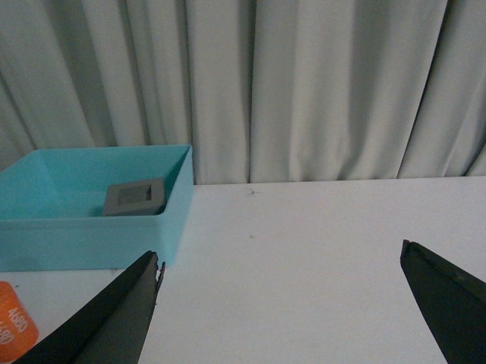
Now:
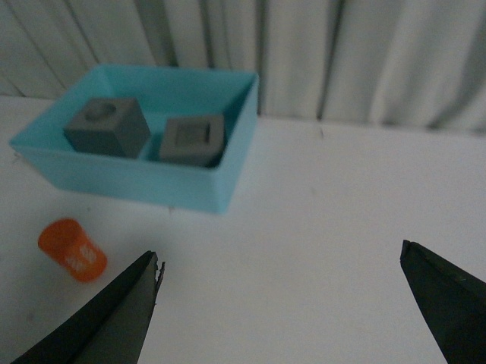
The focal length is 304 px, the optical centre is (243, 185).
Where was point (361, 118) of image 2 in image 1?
[283, 178]
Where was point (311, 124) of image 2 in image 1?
[242, 185]
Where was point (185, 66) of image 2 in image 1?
[124, 145]
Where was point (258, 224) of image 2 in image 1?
[204, 271]
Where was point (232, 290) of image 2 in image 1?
[184, 335]
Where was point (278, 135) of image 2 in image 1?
[214, 196]
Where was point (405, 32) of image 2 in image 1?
[301, 107]
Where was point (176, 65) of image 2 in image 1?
[115, 146]
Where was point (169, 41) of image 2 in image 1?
[109, 124]
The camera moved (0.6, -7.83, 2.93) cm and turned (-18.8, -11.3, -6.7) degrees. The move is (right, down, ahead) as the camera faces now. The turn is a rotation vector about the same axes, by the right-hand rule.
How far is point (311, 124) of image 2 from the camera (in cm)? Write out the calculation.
Match in image 1: (242, 185)
Lens distortion: small
Without the rotation = (242, 185) rotated by (18.8, 11.3, 6.7) degrees = (311, 84)
Shift in y = 84 - 124 = -40 px
Pixels from centre = 84 - 185 = -101 px
Depth = (focal length * move down - pixels from centre * move ahead) / shift = (304 * (-7.83) - (-101) * 2.93) / (-40) = (-2380.32 - (-295.93)) / (-40) = -2084.39 / (-40) = 52.1 cm
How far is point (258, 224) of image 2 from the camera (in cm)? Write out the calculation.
Match in image 1: (204, 271)
Lens distortion: small
Without the rotation = (204, 271) rotated by (18.8, 11.3, 6.7) degrees = (261, 167)
Shift in y = 167 - 224 = -57 px
Pixels from centre = 167 - 185 = -18 px
Depth = (focal length * move down - pixels from centre * move ahead) / shift = (304 * (-7.83) - (-18) * 2.93) / (-57) = (-2380.32 - (-52.74)) / (-57) = -2327.58 / (-57) = 40.8 cm
